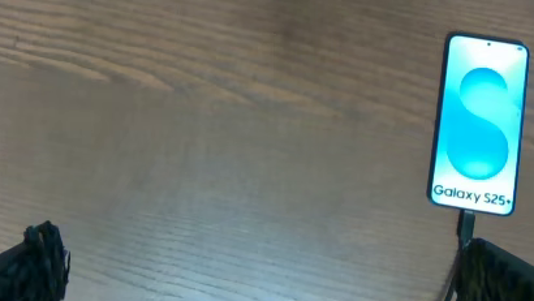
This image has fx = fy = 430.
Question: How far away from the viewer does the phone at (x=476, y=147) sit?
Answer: about 37.5 cm

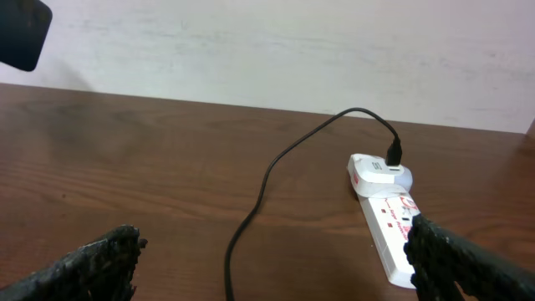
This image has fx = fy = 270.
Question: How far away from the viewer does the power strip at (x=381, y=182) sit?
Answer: about 33.8 cm

